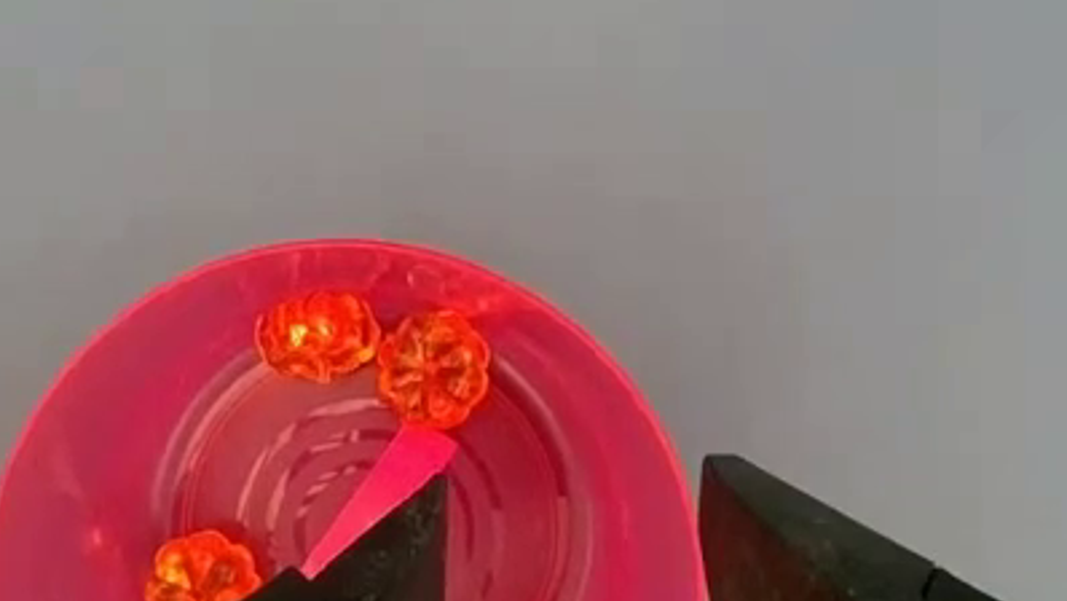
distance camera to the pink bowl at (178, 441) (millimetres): 178
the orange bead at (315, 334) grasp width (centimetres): 2
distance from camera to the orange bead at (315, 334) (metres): 0.16
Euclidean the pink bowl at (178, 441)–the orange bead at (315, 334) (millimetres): 41
